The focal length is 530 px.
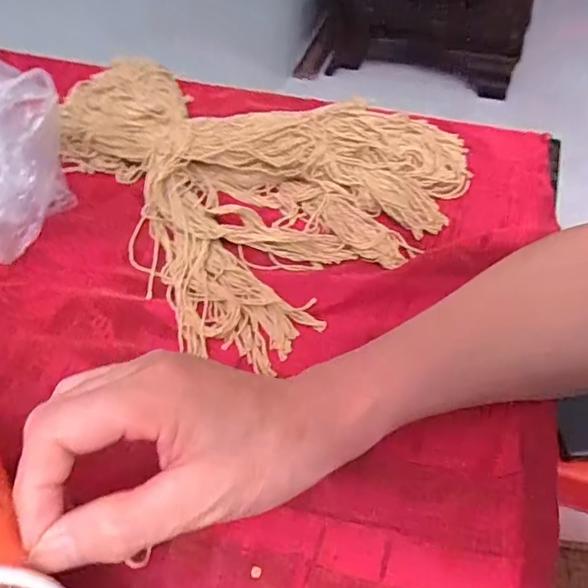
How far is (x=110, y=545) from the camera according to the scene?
212 mm

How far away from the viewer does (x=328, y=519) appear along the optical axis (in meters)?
0.296

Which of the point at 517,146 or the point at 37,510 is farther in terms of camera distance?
the point at 517,146

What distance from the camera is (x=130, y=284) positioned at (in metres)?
0.408

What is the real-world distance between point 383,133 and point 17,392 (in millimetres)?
358

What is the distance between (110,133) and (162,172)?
0.269ft

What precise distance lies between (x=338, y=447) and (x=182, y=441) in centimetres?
7.7

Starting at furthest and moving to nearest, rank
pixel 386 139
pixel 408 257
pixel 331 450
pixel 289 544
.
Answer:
pixel 386 139 > pixel 408 257 > pixel 289 544 > pixel 331 450

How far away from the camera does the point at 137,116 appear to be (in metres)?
0.473

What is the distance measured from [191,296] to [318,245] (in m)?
0.109

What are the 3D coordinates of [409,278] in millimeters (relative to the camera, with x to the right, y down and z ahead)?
(86, -11, 392)

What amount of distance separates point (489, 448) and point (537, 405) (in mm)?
43

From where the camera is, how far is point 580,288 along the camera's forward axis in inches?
12.21

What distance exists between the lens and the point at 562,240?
34.0cm

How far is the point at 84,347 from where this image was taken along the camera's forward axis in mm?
381

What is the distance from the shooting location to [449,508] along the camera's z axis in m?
0.298

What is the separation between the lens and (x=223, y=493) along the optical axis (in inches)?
8.87

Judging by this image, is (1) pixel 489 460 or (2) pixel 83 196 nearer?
(1) pixel 489 460

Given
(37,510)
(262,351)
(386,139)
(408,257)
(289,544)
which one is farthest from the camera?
(386,139)

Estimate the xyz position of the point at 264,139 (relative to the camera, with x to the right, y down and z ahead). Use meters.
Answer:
(-0.026, -0.134, 0.457)

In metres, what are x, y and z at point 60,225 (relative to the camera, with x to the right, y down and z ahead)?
(-0.202, -0.059, 0.456)

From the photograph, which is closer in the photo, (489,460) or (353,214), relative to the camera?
(489,460)

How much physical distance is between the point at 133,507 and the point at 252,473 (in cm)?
5.1
